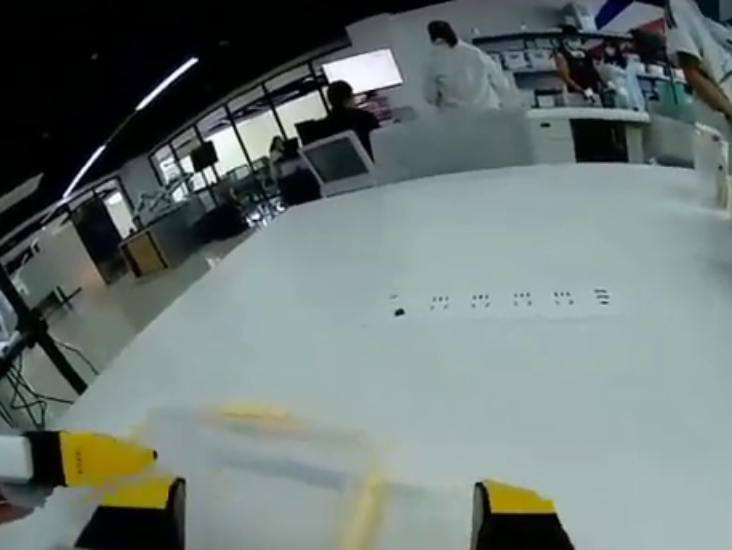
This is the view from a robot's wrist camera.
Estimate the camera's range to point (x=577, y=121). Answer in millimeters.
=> 2322 millimeters.
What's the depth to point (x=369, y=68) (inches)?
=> 96.1 inches.
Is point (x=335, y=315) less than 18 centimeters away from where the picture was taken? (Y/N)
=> N.
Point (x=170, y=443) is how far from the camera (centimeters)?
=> 25.5 centimeters.
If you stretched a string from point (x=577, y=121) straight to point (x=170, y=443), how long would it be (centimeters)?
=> 331.0 centimeters.
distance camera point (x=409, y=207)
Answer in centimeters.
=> 67.6 centimeters.
